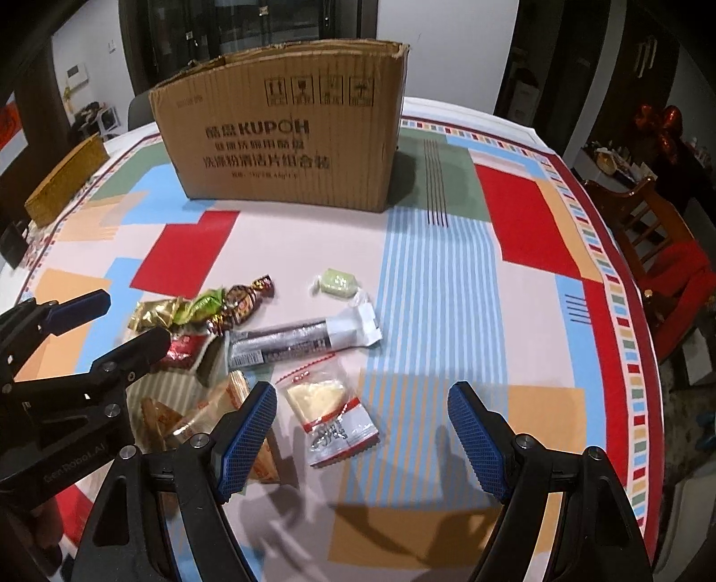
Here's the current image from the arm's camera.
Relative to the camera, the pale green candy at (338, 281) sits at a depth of 19 cm.
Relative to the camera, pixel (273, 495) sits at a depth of 13 cm.
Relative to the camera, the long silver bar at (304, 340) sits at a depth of 16 cm.
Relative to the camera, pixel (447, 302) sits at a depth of 20 cm.
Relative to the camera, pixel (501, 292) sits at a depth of 20 cm.
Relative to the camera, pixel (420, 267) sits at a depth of 21 cm.
